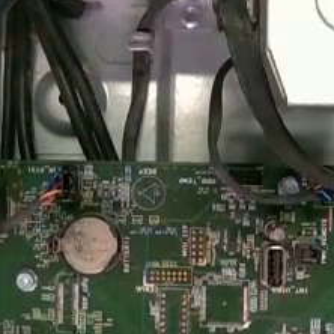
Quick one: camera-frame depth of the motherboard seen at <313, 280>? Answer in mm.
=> Around 211 millimeters
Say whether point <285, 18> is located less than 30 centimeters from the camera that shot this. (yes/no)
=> Yes
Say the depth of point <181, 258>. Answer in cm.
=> Around 21.4 centimeters
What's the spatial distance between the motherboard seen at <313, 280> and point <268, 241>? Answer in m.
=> Around 0.022 meters
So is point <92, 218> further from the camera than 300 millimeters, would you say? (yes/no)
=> No
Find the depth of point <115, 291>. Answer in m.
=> Around 0.215 meters
